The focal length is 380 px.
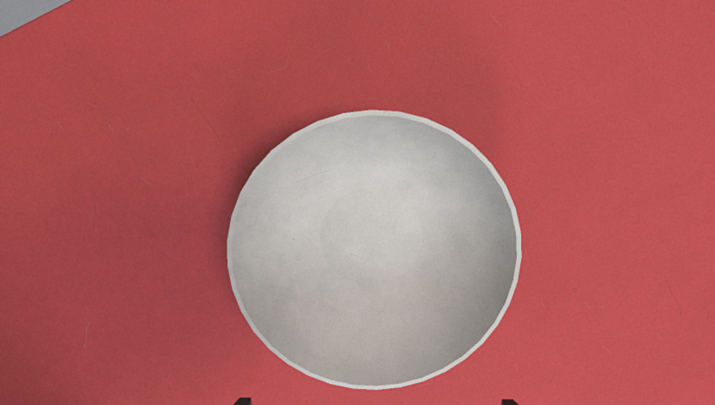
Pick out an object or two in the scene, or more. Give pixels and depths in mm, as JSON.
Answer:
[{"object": "bowl", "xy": [373, 250], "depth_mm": 297}]

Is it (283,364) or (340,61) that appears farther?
(283,364)

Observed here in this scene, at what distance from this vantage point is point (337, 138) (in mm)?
251

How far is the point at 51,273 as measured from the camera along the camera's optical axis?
305 mm

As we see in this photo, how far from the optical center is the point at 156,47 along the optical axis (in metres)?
0.269

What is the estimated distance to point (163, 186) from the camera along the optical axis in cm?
29.0

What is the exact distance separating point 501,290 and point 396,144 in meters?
0.122

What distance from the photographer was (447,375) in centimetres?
32.5

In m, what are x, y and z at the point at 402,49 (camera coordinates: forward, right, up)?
(0.270, 0.032, 0.109)

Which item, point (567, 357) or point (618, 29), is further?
point (567, 357)

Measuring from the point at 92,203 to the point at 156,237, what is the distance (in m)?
0.054

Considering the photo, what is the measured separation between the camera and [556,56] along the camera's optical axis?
0.890ft

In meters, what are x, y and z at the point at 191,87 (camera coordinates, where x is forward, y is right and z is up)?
(0.275, -0.120, 0.084)

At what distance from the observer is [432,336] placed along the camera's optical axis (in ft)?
0.925

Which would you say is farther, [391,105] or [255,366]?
[255,366]

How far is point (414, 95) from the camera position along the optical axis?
277 millimetres

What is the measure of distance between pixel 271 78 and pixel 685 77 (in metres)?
0.300

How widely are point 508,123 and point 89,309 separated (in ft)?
1.195
